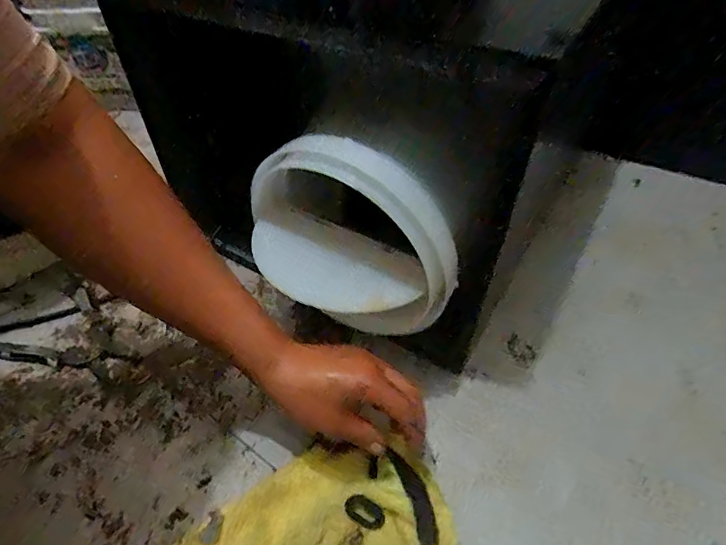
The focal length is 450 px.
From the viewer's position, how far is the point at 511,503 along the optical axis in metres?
0.394

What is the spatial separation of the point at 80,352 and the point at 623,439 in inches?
21.81

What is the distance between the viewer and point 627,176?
0.690 meters

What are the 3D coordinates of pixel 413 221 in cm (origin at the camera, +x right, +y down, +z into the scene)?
(3.3, -3.5, 30.7)

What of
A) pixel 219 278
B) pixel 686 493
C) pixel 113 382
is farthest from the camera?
pixel 113 382

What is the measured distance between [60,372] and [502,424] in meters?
0.456

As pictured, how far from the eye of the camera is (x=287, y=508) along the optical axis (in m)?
0.367

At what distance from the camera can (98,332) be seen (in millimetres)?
485

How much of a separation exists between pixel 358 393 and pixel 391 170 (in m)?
0.157

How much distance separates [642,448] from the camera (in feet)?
1.424

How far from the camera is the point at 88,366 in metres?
0.458

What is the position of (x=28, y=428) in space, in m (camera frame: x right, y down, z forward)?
(-0.329, 0.153, 0.415)

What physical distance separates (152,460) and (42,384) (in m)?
0.158

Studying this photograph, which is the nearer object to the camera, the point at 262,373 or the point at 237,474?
the point at 262,373

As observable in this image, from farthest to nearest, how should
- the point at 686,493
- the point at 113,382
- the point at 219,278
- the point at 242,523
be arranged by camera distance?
the point at 113,382 > the point at 686,493 > the point at 242,523 > the point at 219,278

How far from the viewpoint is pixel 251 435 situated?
41.9 centimetres

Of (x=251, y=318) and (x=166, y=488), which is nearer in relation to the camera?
(x=251, y=318)

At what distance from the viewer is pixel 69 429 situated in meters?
0.414

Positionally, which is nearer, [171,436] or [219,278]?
[219,278]

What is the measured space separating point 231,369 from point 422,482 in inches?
8.41

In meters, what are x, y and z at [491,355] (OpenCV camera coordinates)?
(0.134, 0.088, 0.488)

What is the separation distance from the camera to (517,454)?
0.425m

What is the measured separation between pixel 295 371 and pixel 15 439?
316mm
